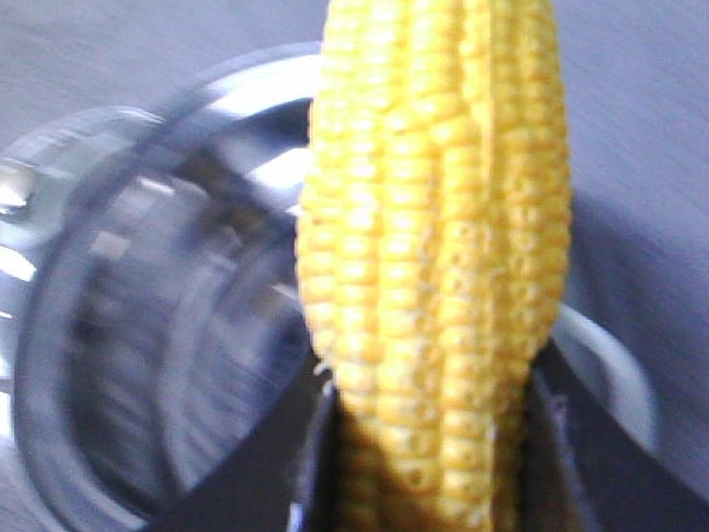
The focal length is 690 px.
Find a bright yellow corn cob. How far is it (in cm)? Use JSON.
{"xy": [436, 218], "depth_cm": 8.7}
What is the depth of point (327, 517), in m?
0.069
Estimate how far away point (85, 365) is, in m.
0.326
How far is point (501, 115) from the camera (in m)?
0.092
